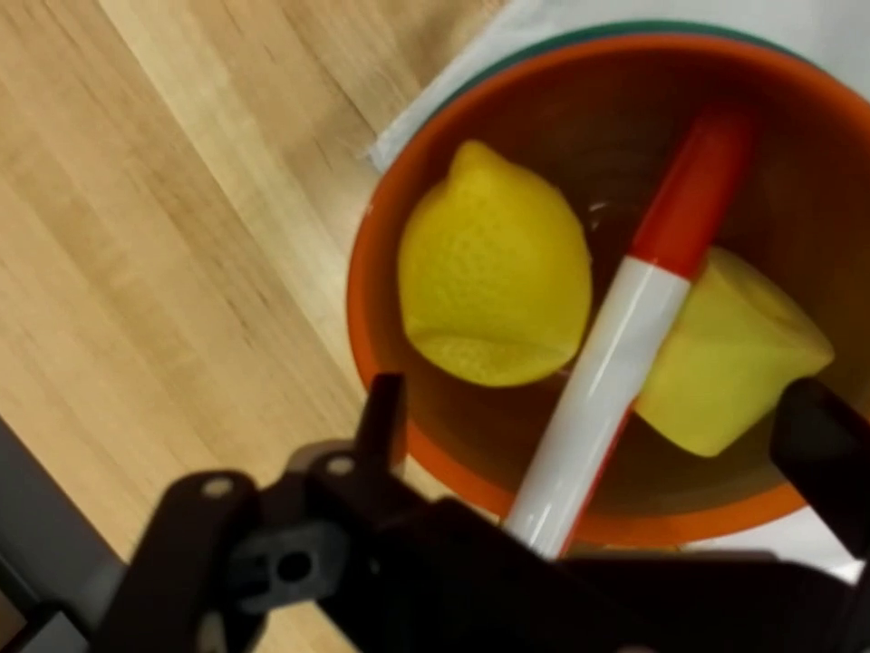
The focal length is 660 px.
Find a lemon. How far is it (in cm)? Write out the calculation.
Position in the image: (744, 343)
Edges: (674, 323), (775, 406)
Size in pixels = √((775 - 674)² + (406 - 323)²) = 131 px
Physical size ≈ 3.1 cm
Distance from the camera = focal length × physical size / size in pixels = 660 × 3.1 / 131 = 15.6 cm
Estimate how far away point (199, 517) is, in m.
0.097
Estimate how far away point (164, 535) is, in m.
0.093
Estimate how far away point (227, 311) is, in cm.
24.4
